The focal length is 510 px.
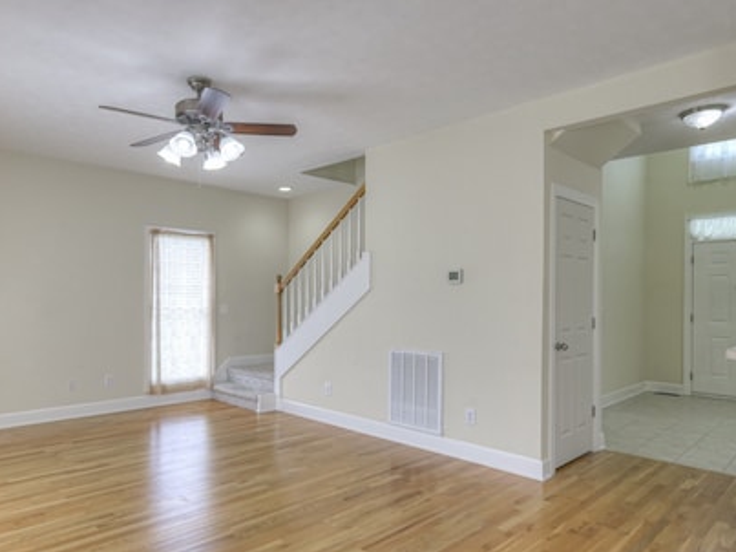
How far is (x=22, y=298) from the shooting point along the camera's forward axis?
499 cm

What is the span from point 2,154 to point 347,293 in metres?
3.89

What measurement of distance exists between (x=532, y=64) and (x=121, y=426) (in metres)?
4.90

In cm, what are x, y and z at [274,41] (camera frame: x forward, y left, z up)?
(301, 56, 136)

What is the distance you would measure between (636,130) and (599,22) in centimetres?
189

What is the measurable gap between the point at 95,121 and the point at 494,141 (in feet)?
11.0

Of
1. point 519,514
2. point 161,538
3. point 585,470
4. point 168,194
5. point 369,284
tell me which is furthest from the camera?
point 168,194

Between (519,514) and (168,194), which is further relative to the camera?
(168,194)

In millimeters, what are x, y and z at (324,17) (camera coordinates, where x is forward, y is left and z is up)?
(2796, 254, 1376)

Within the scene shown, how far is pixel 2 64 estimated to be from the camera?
3094 millimetres

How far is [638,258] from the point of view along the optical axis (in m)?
7.86

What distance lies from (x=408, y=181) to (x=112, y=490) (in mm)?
3640

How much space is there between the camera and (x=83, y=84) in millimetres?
3443

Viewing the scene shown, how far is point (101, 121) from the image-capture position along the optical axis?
4.17 meters

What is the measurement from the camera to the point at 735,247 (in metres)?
7.38

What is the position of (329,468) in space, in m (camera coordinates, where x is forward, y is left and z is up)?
(4.05, 0.33, -1.56)

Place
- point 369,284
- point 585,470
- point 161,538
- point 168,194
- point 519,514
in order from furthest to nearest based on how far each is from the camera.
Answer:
1. point 168,194
2. point 369,284
3. point 585,470
4. point 519,514
5. point 161,538

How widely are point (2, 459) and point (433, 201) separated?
437 cm

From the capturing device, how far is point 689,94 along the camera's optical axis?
3.51 m

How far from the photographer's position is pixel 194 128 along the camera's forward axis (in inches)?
132

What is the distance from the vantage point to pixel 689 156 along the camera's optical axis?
772 centimetres

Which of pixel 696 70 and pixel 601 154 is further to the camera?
pixel 601 154

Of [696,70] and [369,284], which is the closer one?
[696,70]
